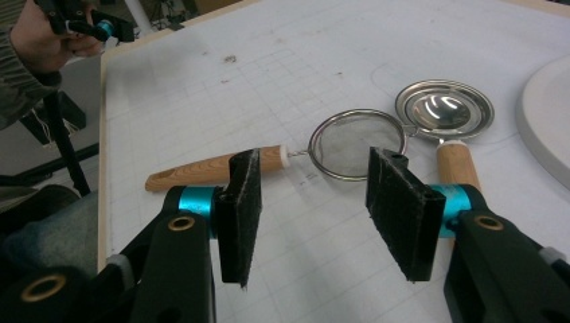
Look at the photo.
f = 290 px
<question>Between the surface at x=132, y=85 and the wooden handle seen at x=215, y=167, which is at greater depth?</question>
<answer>surface at x=132, y=85</answer>
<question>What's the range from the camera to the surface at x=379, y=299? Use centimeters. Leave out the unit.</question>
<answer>15.8</answer>
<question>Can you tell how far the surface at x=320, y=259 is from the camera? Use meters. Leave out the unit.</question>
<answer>0.180</answer>
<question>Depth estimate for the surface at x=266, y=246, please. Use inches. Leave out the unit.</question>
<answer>7.6</answer>
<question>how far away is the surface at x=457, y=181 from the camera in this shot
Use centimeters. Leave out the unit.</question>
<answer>17.8</answer>
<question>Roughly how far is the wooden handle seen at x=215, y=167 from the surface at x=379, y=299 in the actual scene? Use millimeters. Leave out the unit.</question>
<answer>142</answer>
